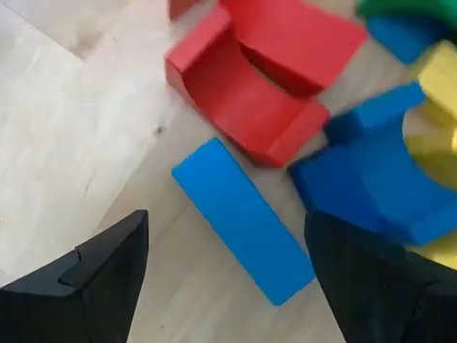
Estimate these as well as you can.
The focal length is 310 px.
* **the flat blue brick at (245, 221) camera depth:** 12.5 centimeters
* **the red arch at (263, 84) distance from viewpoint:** 12.8 centimeters
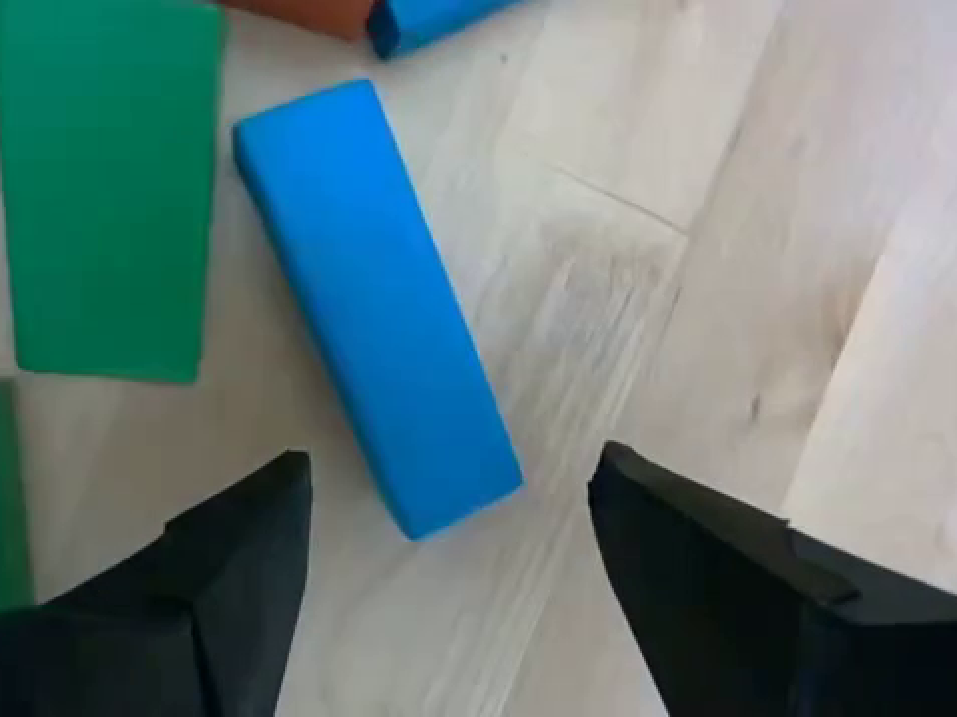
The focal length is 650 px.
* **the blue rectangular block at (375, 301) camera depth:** 10.7 centimeters
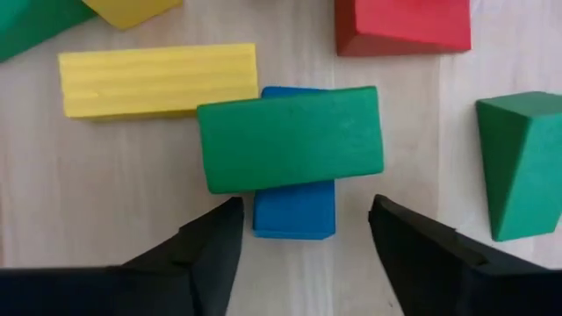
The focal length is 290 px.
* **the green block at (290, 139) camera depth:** 9.4 centimeters
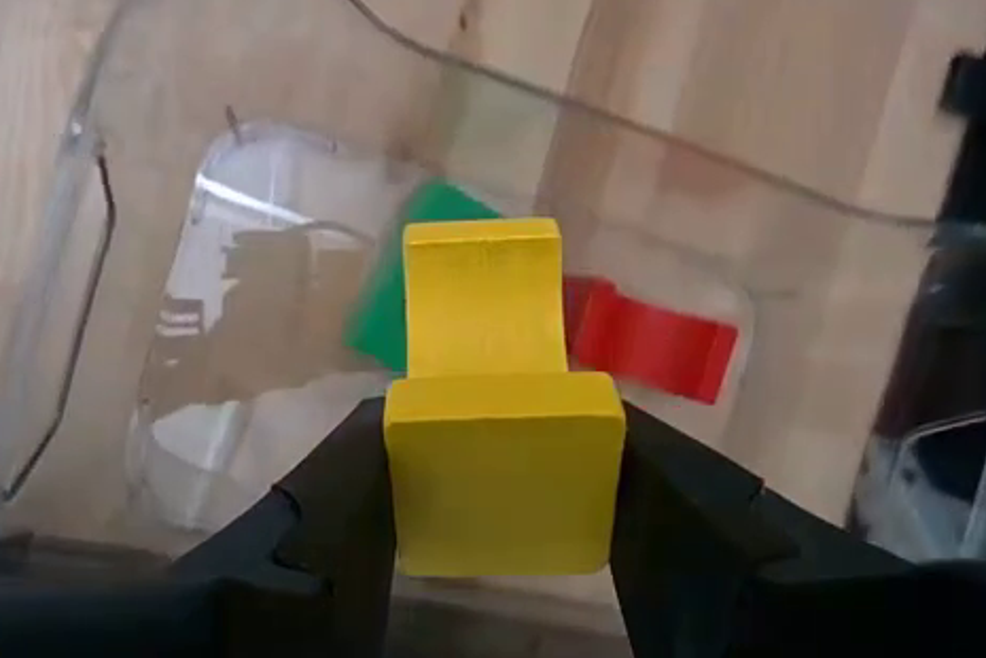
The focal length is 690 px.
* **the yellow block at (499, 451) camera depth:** 8.4 centimeters
